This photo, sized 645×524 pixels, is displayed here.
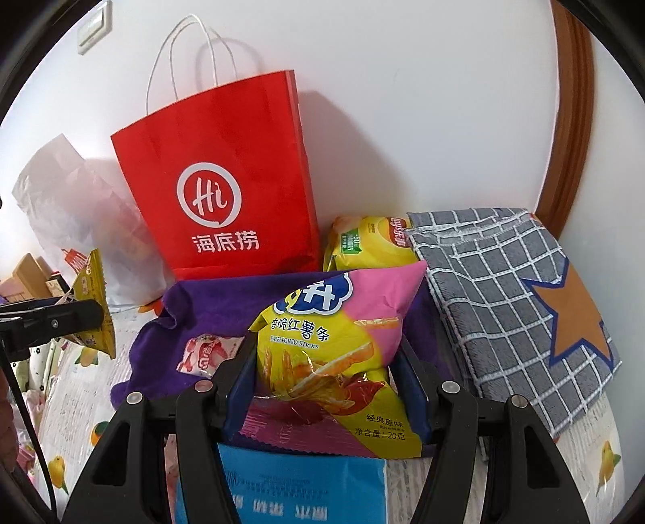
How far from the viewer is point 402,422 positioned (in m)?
0.080

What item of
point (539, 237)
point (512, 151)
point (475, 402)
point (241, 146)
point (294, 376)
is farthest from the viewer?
point (512, 151)

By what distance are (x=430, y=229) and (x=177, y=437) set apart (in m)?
0.351

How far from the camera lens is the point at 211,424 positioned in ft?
0.197

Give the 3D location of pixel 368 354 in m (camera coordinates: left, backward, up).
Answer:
(-0.014, -0.085, -0.029)

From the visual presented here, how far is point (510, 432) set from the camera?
0.154ft

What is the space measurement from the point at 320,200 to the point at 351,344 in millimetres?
322

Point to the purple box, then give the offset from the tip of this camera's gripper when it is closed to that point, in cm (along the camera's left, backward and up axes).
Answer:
[210, 306], offset (16.8, -19.2, -1.0)

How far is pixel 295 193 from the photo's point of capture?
0.244m

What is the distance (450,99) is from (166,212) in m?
0.418

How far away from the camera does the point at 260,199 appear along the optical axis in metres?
0.250

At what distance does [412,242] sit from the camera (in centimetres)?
29.6

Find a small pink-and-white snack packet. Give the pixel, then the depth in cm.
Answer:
(210, 351), 24.5 cm

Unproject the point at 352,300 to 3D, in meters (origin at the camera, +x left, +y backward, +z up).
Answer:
(-0.010, -0.101, -0.011)

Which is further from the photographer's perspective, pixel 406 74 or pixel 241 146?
pixel 406 74

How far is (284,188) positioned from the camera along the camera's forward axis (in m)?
0.240

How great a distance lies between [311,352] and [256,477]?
4.83 inches

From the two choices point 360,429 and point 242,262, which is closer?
point 360,429

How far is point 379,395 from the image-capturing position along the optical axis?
3.20 inches

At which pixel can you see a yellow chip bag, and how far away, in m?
[371,242], 0.334 m

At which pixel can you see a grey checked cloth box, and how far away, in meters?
[504,290], 0.263 meters

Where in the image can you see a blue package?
(302, 488)
